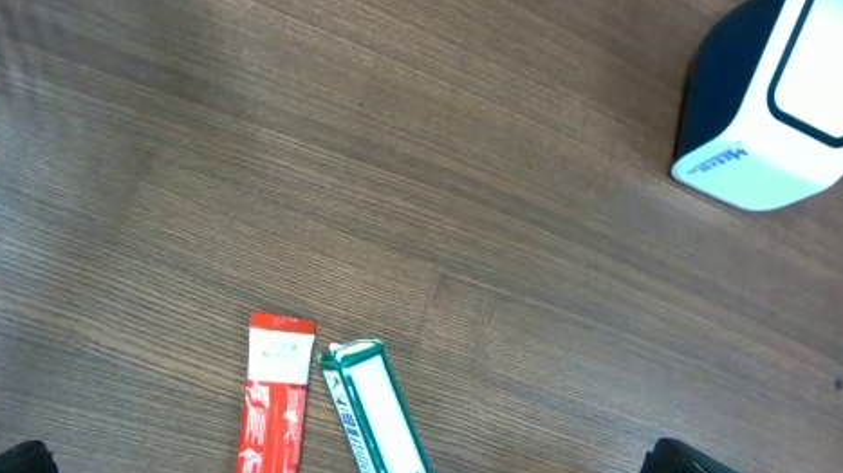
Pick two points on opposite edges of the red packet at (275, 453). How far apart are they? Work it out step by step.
Real size ~ 2.8 cm
Edges: (239, 450), (298, 456)
Apparent size = sqrt((298 - 239)**2 + (456 - 450)**2) = 59 px
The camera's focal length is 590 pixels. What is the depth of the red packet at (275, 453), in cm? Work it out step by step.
Distance = focal length * real size / apparent size = 590 * 2.8 / 59 = 28.0 cm
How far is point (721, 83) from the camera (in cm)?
36.2
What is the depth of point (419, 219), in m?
0.328
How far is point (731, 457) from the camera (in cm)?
36.5
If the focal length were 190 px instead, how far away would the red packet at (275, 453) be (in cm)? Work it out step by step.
Distance = focal length * real size / apparent size = 190 * 2.8 / 59 = 9.0 cm
